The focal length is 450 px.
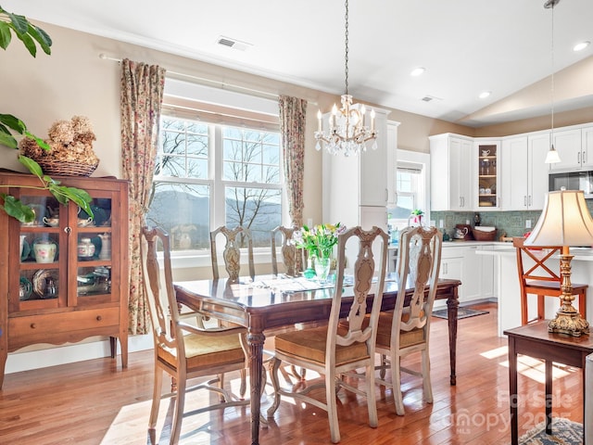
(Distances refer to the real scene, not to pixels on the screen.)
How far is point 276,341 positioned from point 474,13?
3.86 meters

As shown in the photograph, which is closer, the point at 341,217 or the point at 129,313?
the point at 129,313

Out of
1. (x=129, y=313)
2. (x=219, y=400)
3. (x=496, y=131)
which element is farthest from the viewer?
(x=496, y=131)

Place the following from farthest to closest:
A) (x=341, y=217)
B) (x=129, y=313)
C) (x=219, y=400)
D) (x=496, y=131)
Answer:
(x=496, y=131), (x=341, y=217), (x=129, y=313), (x=219, y=400)

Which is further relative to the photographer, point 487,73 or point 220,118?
point 487,73

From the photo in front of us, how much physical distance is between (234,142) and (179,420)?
3188 millimetres

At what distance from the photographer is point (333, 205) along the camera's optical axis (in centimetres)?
546

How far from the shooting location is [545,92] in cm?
616

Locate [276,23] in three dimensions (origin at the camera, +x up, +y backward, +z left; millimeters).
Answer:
(1840, -4133, 184)

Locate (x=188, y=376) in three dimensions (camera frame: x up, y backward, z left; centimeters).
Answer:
(-82, -236, 57)

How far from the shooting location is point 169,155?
4.43 metres

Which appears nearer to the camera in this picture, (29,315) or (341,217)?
(29,315)

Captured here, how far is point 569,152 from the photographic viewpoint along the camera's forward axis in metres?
6.22

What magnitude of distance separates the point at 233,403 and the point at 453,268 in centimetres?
459

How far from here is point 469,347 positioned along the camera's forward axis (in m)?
4.26

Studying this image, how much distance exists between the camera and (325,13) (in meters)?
4.10

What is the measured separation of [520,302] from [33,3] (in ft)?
16.9

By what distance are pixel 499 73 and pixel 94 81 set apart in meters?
4.90

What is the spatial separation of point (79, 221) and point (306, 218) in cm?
258

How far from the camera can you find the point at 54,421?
8.69 feet

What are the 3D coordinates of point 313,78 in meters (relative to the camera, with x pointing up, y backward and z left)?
(1.68, -5.22, -0.20)

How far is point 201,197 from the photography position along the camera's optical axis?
4.66m

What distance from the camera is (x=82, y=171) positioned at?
11.5 feet
